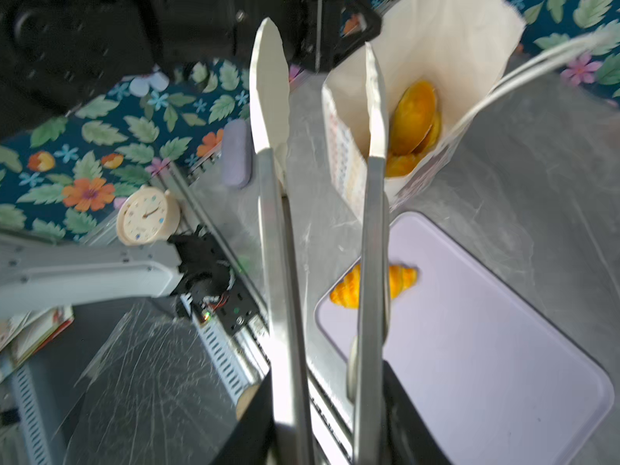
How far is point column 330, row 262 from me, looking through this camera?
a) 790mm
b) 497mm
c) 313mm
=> b
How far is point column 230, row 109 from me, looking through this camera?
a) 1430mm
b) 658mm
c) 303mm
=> b
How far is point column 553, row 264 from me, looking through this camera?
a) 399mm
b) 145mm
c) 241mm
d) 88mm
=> a
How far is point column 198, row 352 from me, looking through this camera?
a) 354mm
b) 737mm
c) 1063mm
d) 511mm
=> d
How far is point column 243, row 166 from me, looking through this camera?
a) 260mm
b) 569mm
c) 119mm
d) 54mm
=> b
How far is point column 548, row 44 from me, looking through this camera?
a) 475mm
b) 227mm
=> a
